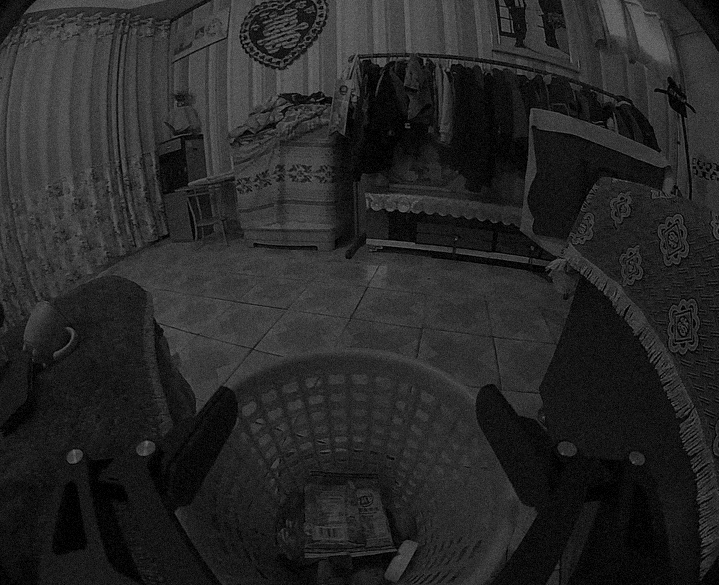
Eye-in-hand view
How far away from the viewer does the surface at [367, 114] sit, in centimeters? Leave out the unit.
141.9
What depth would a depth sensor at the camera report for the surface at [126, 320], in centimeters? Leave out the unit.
33.1
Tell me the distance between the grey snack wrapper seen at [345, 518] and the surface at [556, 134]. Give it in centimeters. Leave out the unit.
169.6
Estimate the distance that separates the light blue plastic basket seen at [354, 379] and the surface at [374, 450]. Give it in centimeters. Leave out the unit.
10.9
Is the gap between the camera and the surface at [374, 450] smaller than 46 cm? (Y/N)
Y
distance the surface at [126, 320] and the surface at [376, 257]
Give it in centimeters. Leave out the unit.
161.9
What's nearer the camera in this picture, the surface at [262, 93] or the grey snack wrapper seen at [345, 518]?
grey snack wrapper seen at [345, 518]
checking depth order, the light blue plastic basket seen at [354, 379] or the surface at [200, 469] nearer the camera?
surface at [200, 469]
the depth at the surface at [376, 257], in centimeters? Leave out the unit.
186.5
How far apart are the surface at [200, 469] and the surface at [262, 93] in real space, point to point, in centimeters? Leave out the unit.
265.7
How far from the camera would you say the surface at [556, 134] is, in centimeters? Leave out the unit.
108.7
